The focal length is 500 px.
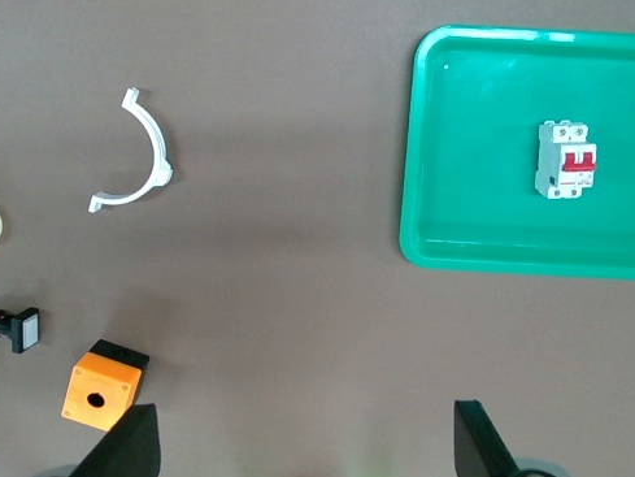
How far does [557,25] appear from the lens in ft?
1.665

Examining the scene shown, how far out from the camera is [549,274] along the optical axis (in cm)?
59.5

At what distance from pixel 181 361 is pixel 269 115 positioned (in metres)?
0.343

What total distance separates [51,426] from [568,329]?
2.329 ft

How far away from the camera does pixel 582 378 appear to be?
2.088 feet

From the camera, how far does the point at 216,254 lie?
24.35 inches

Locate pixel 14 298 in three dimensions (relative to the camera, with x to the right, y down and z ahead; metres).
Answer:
(-0.387, 0.076, 0.658)

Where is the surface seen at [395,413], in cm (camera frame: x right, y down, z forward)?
(10.5, 23.5, 67.3)

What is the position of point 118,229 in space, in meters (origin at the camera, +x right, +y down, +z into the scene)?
(-0.240, -0.011, 0.617)

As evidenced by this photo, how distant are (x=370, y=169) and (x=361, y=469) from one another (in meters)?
0.425

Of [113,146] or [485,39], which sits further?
[113,146]

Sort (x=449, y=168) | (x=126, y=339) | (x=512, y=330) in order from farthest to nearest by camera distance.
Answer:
(x=126, y=339) > (x=512, y=330) > (x=449, y=168)

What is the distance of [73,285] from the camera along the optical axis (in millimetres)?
646

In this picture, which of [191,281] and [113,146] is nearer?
[113,146]

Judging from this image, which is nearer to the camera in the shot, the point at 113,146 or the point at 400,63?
the point at 400,63

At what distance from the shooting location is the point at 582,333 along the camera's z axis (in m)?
0.616

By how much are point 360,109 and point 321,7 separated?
0.114 metres

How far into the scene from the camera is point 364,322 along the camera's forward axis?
0.633m

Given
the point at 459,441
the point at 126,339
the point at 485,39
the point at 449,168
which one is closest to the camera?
the point at 459,441

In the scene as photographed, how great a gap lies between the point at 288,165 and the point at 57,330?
1.243 feet

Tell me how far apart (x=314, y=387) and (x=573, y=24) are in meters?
0.527

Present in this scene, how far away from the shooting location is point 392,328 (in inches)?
24.92

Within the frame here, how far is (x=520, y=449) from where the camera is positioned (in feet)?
2.222
